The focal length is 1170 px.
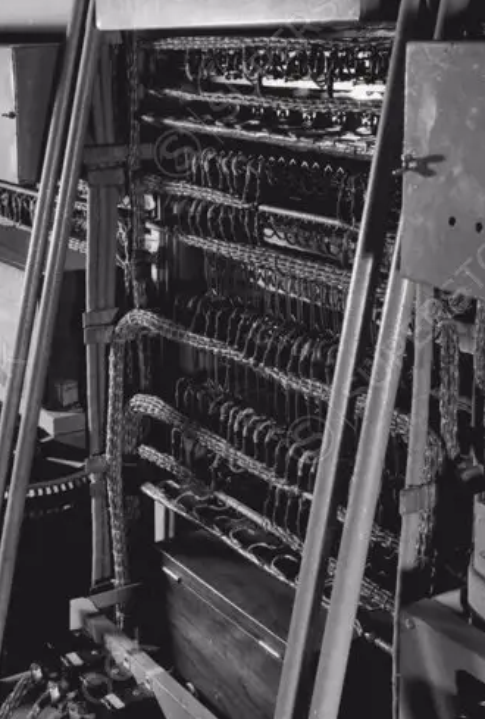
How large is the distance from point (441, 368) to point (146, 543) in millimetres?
1164

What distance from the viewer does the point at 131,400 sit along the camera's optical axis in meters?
2.31

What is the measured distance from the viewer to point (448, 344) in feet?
5.22

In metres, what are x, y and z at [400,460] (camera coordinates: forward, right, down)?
(1.85, 0.25, 0.16)

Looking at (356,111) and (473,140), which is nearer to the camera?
(473,140)

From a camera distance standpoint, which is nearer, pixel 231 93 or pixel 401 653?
pixel 401 653

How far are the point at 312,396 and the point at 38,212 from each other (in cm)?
65

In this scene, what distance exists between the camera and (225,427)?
2.20 metres

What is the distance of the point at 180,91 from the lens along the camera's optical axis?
2.18m

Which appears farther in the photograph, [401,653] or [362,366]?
[362,366]

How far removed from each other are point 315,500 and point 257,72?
32.1 inches

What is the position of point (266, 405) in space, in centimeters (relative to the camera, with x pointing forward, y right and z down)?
(221, 4, 9)

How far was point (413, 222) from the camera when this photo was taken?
1271 mm

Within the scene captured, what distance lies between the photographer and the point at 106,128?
7.43 ft

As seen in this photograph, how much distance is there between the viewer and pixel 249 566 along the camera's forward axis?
2369mm

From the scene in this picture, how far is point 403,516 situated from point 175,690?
79 cm

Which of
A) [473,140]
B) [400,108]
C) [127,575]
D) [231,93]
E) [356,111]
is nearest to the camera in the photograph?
[473,140]

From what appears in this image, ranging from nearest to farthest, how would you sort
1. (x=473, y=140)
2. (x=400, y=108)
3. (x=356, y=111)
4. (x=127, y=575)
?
(x=473, y=140), (x=400, y=108), (x=356, y=111), (x=127, y=575)

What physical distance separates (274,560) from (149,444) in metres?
0.47

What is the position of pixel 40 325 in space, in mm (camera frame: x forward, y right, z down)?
(2172, -378, -63)

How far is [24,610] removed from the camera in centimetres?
287

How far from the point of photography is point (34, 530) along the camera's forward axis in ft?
8.71

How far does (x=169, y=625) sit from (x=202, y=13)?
1263 mm
